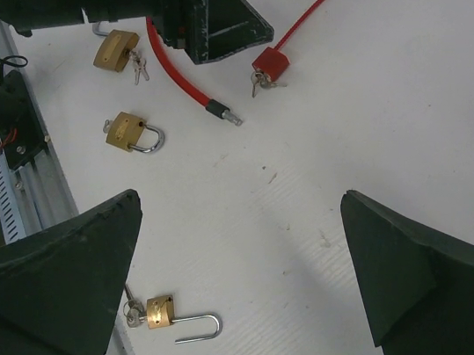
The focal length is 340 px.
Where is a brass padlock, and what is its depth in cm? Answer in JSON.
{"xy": [113, 55], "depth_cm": 50.5}
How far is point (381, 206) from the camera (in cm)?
12.2
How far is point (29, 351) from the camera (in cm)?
7.6
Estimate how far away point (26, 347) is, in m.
0.074
